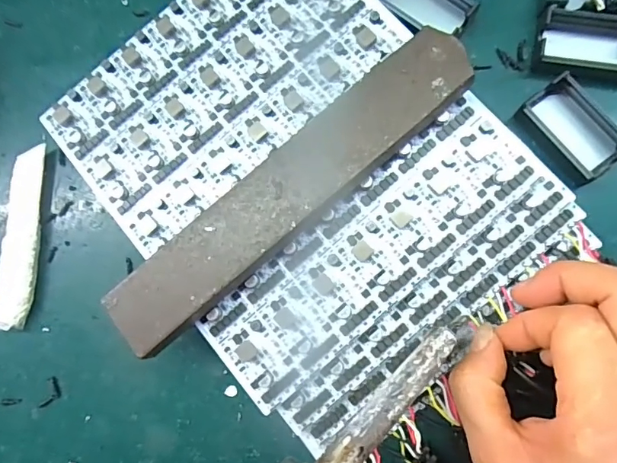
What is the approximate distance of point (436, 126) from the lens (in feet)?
0.732

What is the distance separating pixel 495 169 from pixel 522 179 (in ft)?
0.043

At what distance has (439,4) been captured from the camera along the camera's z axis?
0.833 feet

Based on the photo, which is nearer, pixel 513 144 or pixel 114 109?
pixel 513 144

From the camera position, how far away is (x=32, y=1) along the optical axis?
0.931 ft

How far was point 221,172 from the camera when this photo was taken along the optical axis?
0.234 metres

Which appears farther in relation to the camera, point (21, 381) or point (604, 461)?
point (21, 381)

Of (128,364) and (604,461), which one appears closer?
(604,461)

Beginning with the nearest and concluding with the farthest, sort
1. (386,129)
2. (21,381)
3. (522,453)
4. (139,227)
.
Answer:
(522,453), (386,129), (139,227), (21,381)

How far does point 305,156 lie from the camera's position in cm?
20.9

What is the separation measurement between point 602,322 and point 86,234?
260 mm

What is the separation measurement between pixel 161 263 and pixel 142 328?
0.030 m

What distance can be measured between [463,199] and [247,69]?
0.128 meters

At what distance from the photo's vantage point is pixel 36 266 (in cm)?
26.5

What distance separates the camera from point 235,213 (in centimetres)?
21.1

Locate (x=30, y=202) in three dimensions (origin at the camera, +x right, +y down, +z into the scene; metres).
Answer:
(-0.162, -0.017, 0.267)

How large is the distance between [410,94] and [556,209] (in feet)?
0.294

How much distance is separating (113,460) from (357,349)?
0.493 feet

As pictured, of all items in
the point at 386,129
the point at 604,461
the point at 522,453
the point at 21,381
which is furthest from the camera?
the point at 21,381

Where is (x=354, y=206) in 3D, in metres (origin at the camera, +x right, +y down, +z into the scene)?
(0.023, -0.012, 0.224)

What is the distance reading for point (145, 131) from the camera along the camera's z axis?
24.0cm

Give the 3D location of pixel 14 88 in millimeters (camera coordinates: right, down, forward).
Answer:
(-179, -87, 279)

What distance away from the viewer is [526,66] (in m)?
0.251
